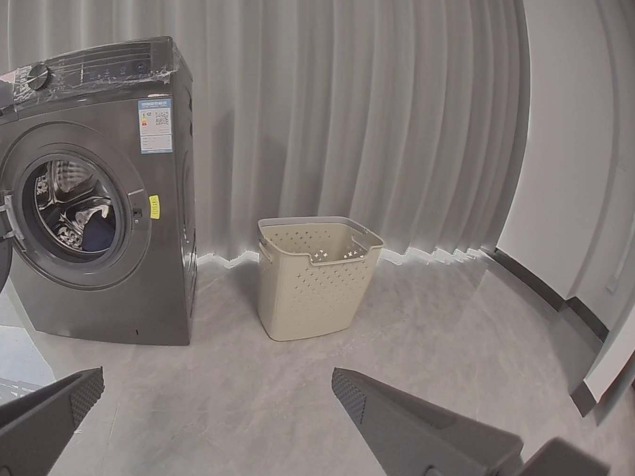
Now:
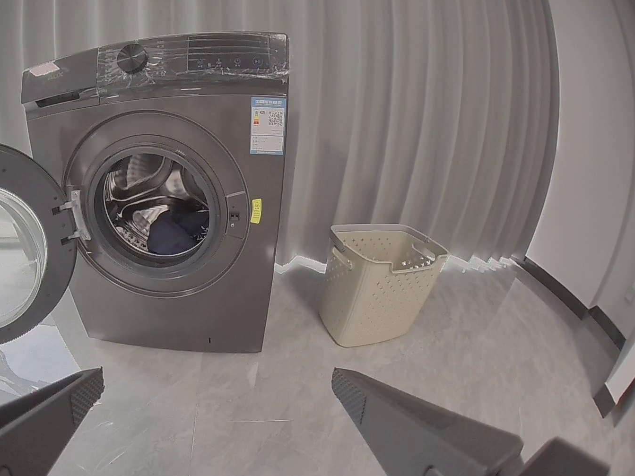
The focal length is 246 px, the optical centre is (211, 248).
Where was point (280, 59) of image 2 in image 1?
[161, 62]
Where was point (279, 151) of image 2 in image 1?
[169, 148]
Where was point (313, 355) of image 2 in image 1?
[243, 348]
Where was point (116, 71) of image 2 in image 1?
[27, 90]
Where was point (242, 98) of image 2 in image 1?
[129, 103]
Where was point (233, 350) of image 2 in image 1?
[162, 342]
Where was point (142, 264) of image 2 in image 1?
[68, 260]
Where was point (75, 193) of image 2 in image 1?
[7, 198]
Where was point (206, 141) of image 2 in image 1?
[103, 145]
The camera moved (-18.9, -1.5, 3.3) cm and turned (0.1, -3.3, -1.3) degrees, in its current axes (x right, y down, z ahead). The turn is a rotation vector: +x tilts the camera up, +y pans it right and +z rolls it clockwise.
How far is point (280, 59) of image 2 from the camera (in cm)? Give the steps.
In image 1: (161, 62)
Lens distortion: too large to triangulate
Depth ≈ 36.9 cm
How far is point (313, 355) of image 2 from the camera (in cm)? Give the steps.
In image 1: (243, 348)
Lens distortion: too large to triangulate
Depth ≈ 72.3 cm
